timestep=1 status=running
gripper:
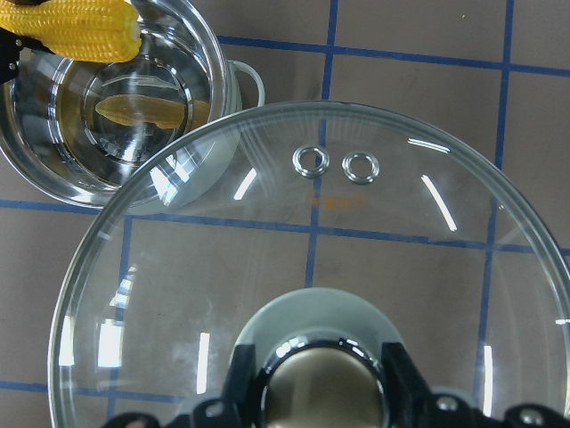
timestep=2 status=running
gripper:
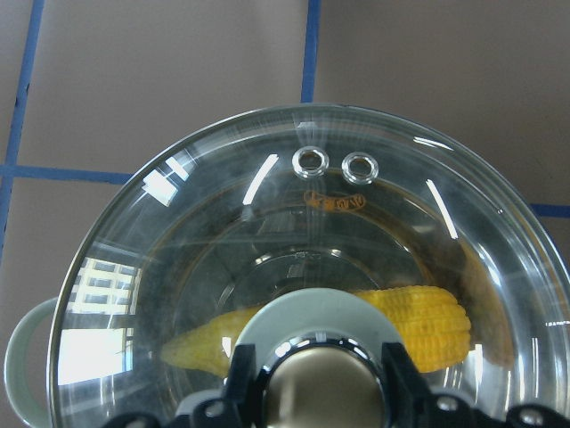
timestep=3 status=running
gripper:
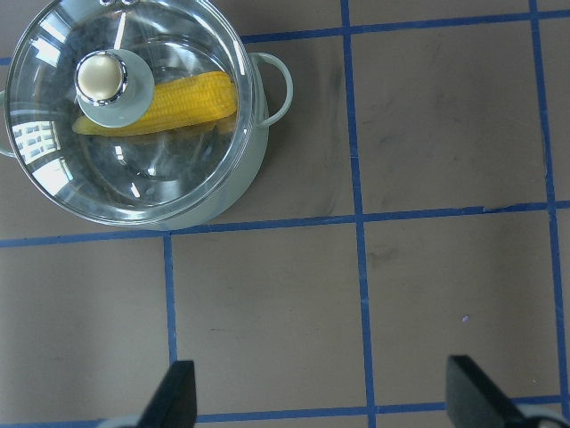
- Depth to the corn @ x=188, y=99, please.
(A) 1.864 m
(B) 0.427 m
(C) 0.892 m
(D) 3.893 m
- B
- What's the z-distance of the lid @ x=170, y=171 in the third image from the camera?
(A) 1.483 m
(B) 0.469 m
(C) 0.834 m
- B
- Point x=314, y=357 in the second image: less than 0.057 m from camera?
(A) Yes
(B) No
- B
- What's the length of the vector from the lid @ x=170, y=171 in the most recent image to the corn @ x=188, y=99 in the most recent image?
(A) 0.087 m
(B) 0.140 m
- A
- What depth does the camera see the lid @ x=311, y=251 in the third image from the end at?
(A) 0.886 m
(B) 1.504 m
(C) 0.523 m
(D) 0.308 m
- C
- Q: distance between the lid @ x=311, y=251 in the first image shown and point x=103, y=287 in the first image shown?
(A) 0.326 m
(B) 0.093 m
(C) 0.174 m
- A
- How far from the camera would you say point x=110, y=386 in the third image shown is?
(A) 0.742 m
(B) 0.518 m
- B
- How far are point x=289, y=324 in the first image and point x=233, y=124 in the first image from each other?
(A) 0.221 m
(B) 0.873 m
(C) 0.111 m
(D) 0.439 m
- C
